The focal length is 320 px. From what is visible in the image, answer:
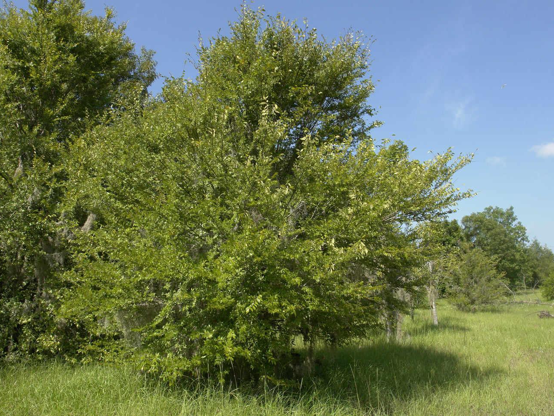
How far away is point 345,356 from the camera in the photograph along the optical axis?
8.95 m

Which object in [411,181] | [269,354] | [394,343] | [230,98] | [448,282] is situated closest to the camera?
[269,354]

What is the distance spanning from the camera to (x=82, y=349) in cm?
663

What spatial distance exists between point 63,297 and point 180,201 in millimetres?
3809

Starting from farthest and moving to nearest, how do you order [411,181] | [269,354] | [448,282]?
1. [448,282]
2. [411,181]
3. [269,354]

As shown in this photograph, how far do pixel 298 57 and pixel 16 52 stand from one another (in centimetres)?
919

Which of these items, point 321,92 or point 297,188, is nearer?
point 297,188

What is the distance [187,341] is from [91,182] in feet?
14.0

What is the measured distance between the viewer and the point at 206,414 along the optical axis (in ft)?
14.5

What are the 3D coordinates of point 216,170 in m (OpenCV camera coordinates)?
(-1.07, -0.67, 5.65)

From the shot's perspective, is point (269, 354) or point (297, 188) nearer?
point (269, 354)

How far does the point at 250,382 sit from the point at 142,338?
2.09m

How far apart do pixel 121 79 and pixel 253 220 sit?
1322cm

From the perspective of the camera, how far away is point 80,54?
1162 centimetres

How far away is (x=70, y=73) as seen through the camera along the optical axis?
10.7 m

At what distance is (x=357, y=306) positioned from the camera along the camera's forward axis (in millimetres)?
5331

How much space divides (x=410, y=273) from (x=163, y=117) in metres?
6.99

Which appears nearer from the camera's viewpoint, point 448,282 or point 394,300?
point 394,300

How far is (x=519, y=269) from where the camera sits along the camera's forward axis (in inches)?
1712

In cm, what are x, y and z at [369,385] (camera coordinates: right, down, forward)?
(197, 374, 680)

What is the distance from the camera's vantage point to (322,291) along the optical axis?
5292 millimetres

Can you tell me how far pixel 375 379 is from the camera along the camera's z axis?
714 centimetres

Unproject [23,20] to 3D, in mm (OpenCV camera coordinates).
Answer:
(-8087, -5966, 10081)
